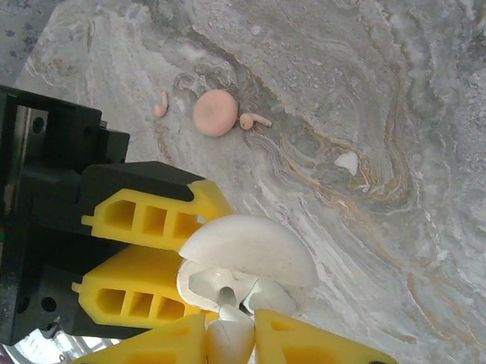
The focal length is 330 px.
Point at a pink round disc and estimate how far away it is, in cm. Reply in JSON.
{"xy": [215, 109], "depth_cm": 34.1}
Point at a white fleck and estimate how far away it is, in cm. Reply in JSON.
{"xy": [348, 160], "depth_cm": 29.4}
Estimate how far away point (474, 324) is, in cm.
23.9
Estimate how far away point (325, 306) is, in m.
0.285
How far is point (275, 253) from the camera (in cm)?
10.1
